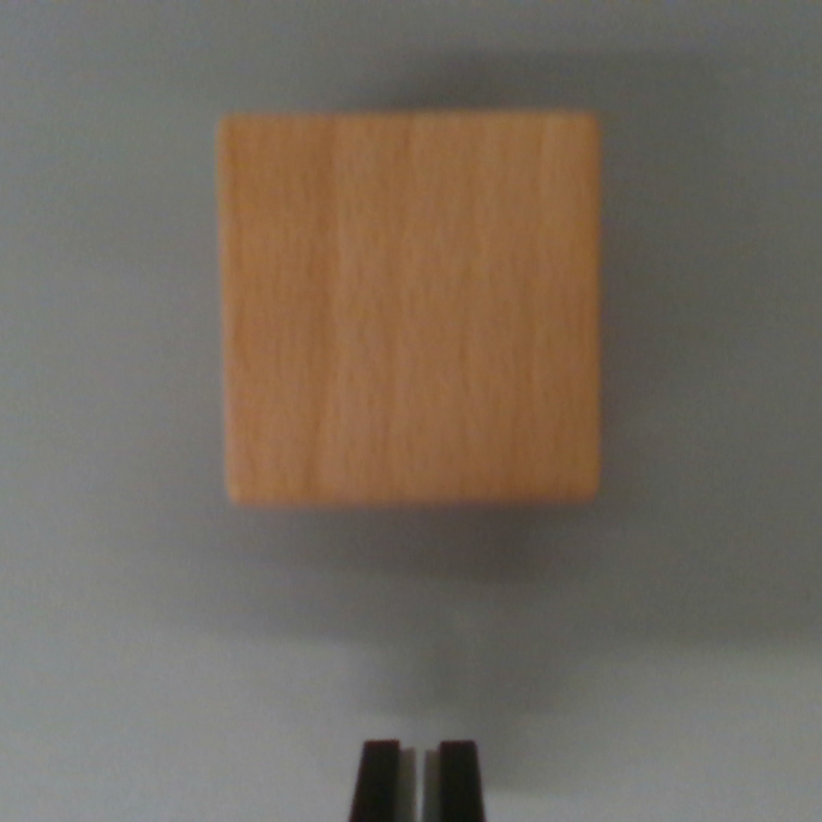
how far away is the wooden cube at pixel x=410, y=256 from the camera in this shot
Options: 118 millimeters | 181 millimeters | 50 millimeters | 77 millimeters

118 millimeters

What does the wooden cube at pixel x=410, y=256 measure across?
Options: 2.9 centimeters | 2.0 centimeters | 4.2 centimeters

4.2 centimeters

